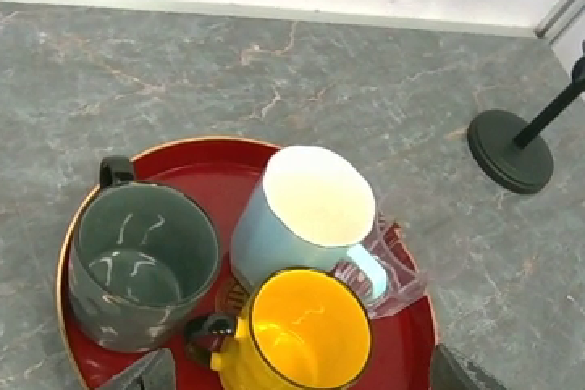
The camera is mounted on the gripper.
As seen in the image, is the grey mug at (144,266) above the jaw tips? yes
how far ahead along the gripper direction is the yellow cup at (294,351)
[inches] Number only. 7.5
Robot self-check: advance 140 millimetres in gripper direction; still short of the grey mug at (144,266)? yes
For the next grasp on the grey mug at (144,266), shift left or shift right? left
